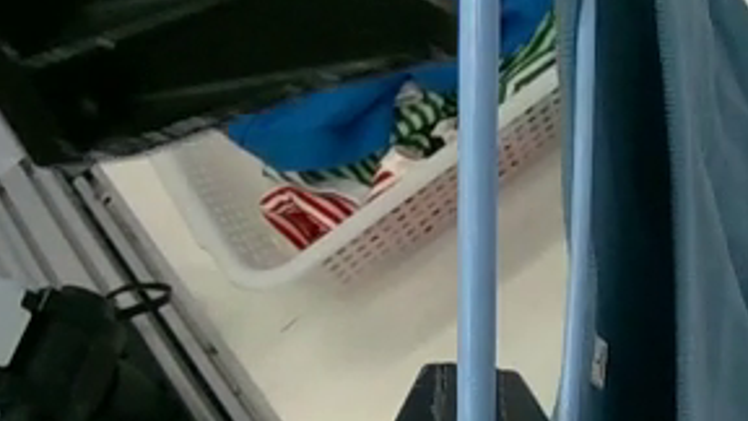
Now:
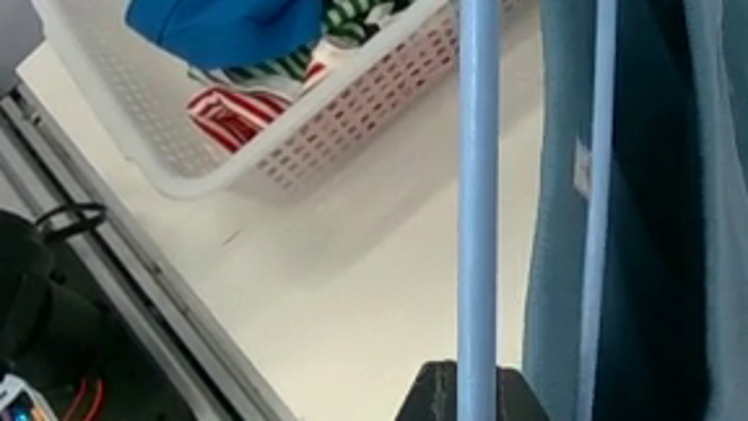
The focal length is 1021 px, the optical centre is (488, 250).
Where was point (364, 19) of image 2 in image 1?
[431, 131]
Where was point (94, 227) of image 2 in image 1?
[157, 308]
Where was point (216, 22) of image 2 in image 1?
[295, 127]
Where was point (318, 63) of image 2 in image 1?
[386, 171]
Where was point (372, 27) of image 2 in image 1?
[438, 139]
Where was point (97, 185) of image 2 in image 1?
[161, 267]
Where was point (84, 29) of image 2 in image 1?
hidden
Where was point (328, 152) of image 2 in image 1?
[388, 251]
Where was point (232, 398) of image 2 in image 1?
out of view
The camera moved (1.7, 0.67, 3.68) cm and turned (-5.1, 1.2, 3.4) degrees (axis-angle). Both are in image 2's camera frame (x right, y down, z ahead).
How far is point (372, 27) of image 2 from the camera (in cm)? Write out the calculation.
Same point in image 1: (438, 139)
Lens distortion: small
Corrected for the turn = (438, 139) rotated by (5.1, -1.2, -3.4) degrees = (406, 50)
Parallax in x = 406 - 372 = 34 px
Pixels from centre = 406 - 488 = -82 px
Depth = (focal length * move right - pixels from centre * move ahead) / parallax = (1021 * 1.7 - (-82) * 3.68) / 34 = (1735.7 - (-301.76)) / 34 = 2037.46 / 34 = 59.9 cm
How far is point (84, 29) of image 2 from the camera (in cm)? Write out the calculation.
Same point in image 1: hidden, so can't triangulate
Estimated depth ~ 66.1 cm
